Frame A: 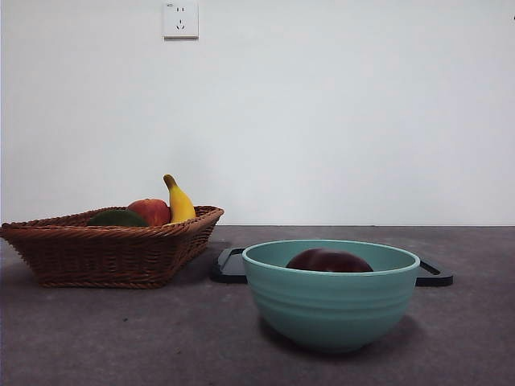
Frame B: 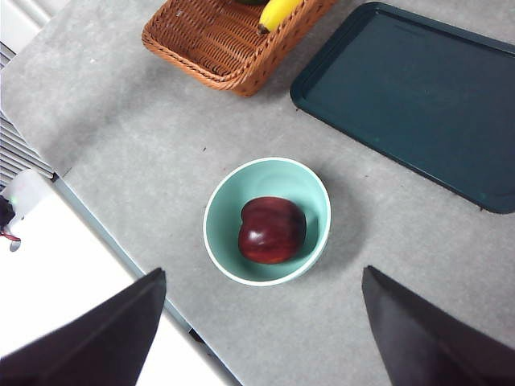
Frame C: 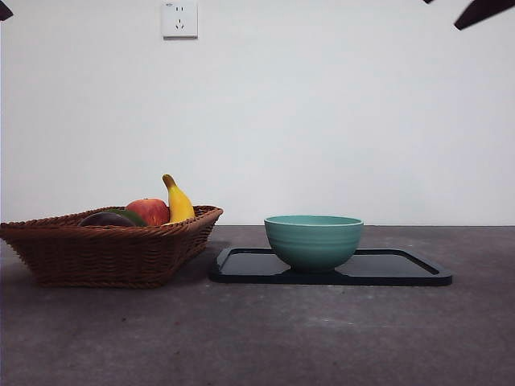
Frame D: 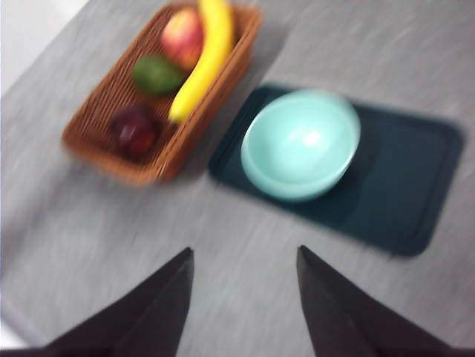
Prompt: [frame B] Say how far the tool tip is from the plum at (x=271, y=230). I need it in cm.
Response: 19.8 centimeters

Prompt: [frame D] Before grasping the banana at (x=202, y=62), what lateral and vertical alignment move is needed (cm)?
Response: Left by 5.7 centimeters and up by 5.2 centimeters

